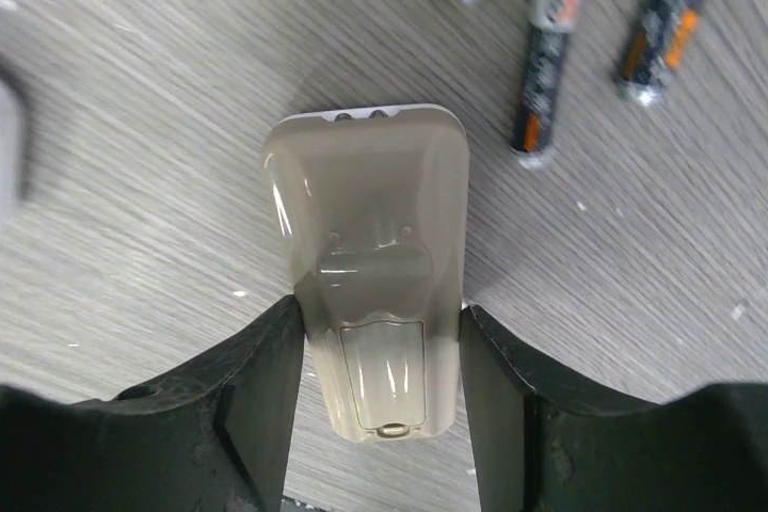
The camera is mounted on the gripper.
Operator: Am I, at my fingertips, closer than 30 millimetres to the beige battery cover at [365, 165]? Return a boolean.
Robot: False
